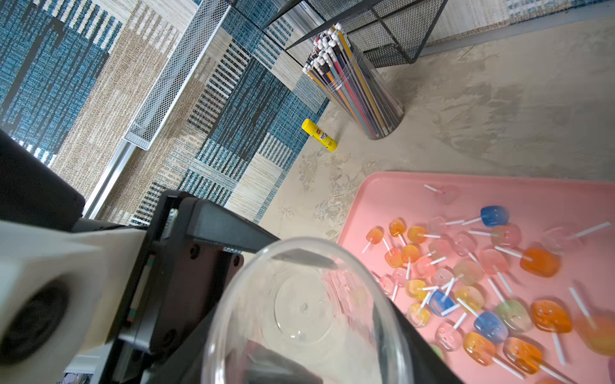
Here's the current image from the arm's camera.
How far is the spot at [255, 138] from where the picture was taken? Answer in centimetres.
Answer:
68.3
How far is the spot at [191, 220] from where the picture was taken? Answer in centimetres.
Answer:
11.5
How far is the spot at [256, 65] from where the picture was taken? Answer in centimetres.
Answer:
62.1
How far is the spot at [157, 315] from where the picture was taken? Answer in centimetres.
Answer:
10.1
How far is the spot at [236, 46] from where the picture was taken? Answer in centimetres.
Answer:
58.7
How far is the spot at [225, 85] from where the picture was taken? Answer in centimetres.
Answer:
60.5
